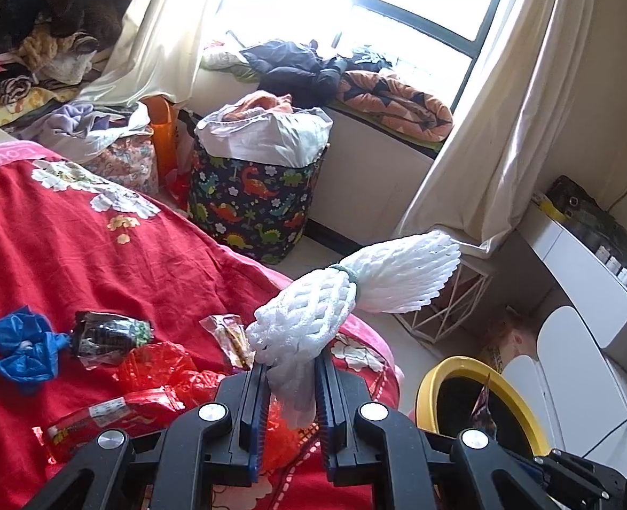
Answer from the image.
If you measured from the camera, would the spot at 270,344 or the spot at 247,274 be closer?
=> The spot at 270,344.
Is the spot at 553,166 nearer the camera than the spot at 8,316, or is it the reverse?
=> The spot at 8,316.
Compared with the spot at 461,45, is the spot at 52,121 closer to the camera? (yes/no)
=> Yes.
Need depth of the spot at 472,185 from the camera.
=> ~125.0 cm.
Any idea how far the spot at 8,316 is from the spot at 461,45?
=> ~240.5 cm.
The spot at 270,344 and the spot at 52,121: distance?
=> ~142.9 cm.
